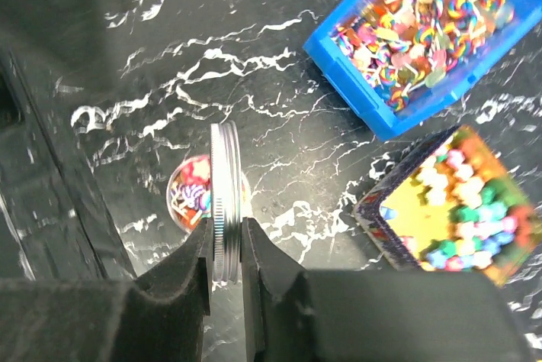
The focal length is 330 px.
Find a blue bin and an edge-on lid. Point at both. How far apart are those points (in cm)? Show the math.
Blue bin: pixel (388, 123), depth ≈ 37.4 cm
Edge-on lid: pixel (224, 142), depth ≈ 14.7 cm
Offset in the image plane ≈ 18.7 cm
Depth offset = 37.4 - 14.7 = 22.7 cm
Straight-line distance = √(offset in the image plane² + depth offset²) = √(18.7² + 22.7²) = 29.4 cm
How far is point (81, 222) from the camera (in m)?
0.363
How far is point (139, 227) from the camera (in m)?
0.367
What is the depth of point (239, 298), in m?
0.375
